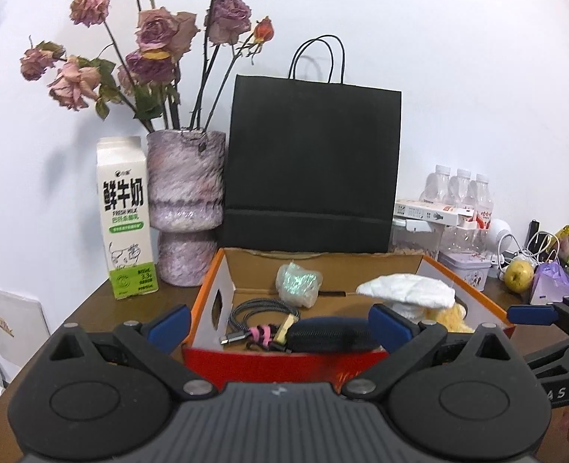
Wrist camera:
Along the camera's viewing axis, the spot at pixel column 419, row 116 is 483 mm out.
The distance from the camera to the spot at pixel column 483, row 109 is 479 mm.
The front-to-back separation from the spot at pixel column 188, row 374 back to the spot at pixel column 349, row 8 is 351 mm.
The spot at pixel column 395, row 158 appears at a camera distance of 380 mm.
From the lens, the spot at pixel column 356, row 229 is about 409 mm away.
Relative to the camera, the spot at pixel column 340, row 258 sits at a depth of 408 mm.
